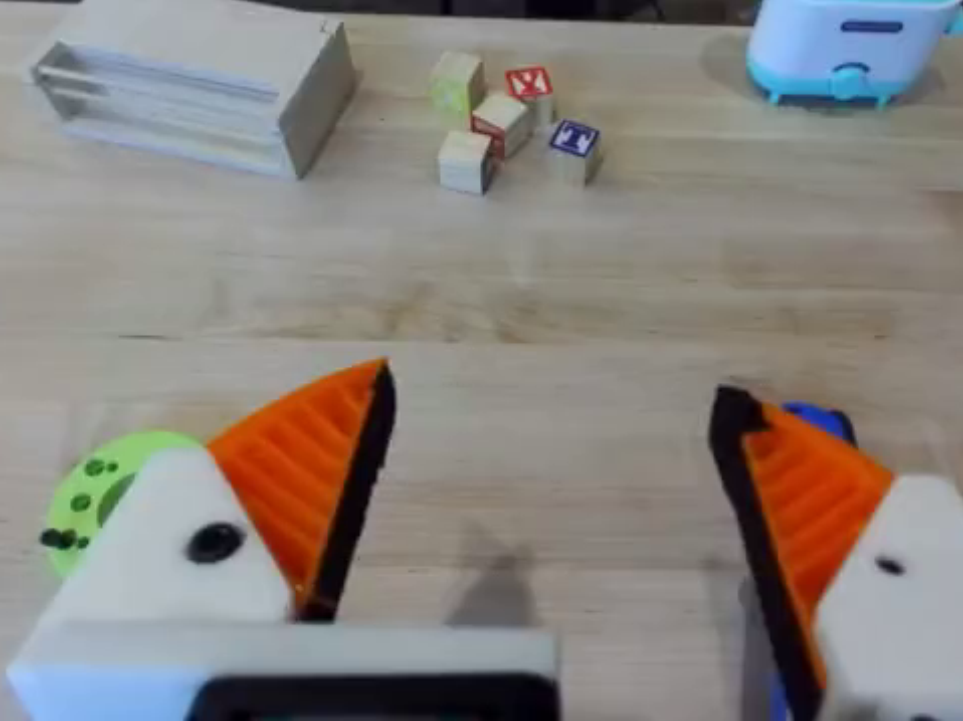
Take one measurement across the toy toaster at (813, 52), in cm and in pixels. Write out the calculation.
Actual size ≈ 12.7 cm
Endpoints: (748, 52), (931, 52)
Size in the image = 931 - 748 = 183 px
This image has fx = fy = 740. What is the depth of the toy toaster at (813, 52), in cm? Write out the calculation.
Distance = focal length * actual size / size in the image = 740 * 12.7 / 183 = 51.4 cm
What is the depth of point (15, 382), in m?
0.43
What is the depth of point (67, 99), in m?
0.52
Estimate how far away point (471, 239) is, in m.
0.50
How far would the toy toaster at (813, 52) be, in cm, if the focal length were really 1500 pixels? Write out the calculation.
Distance = focal length * actual size / size in the image = 1500 * 12.7 / 183 = 104.1 cm
